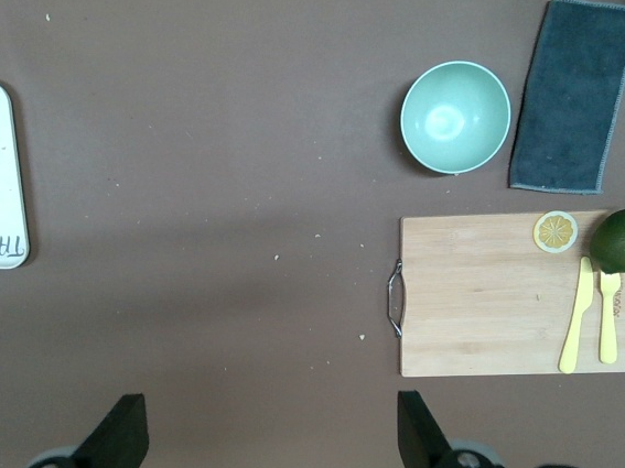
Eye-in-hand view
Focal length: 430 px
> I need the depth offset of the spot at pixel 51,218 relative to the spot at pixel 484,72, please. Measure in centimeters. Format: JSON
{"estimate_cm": 8}
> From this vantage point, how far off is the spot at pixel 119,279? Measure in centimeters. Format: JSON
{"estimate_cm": 62}
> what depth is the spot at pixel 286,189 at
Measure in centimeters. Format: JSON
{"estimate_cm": 60}
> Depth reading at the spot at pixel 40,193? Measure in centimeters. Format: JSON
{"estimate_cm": 60}
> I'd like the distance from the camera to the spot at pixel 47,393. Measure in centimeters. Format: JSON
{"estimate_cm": 65}
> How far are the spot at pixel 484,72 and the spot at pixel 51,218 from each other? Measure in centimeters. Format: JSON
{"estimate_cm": 62}
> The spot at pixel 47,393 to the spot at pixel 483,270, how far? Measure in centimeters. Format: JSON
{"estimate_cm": 69}
